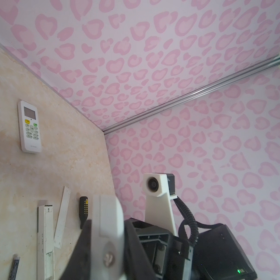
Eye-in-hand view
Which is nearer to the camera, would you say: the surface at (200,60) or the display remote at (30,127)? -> The display remote at (30,127) is closer to the camera.
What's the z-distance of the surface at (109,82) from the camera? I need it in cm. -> 66.4 centimeters or so.
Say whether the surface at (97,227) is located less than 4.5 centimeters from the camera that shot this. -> No.
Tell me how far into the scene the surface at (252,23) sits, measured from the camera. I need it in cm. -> 68.0 centimeters from the camera.
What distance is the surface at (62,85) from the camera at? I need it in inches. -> The surface at (62,85) sits about 22.9 inches away.
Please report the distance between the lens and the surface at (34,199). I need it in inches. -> Maybe 12.9 inches.
